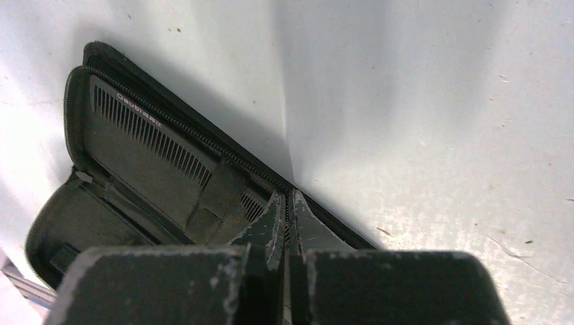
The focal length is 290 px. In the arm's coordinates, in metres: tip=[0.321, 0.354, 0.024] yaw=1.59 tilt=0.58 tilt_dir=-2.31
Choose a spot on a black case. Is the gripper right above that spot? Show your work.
Black case: at (166, 186)
Going straight down, the gripper lands at: (295, 188)
Gap right in the image ≈ -0.087 m
Gap up in the image ≈ -0.016 m
Image right, in the arm's axes = (cos(yaw), sin(yaw)) = (cos(1.59), sin(1.59)) = (-0.019, 1.000)
Image up, in the arm's axes = (-sin(yaw), cos(yaw)) = (-1.000, -0.019)
Move = gap right × image right + gap up × image up = -0.087 × (-0.019, 1.000) + (-0.016) × (-1.000, -0.019) = (0.018, -0.087) m
Goal = tip + move = (0.321, 0.354) + (0.018, -0.087) = (0.339, 0.267) m
Distance to move = √(0.018² + (-0.087)²) = 0.089 m
Lined up (within 0.02 m)? 0.089 ≥ 0.02, so no
